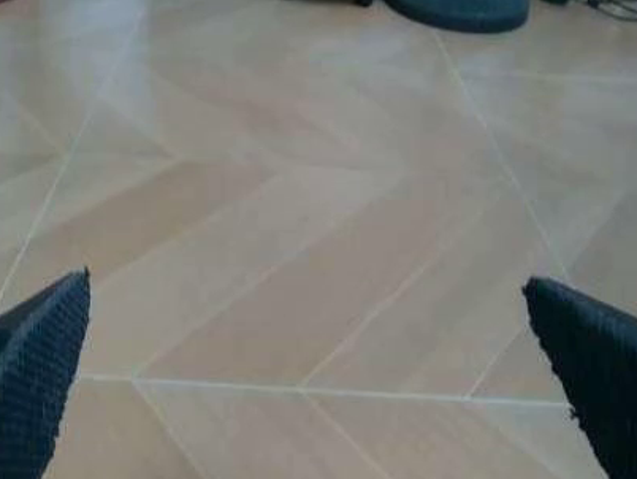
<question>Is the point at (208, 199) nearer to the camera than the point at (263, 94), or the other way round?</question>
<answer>The point at (208, 199), I think.</answer>
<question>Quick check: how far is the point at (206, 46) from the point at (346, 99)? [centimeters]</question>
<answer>Straight line: 38.8cm.</answer>
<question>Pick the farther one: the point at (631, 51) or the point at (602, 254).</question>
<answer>The point at (631, 51) is further.</answer>
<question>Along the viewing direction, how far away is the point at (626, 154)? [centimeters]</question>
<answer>110.0cm or so.</answer>
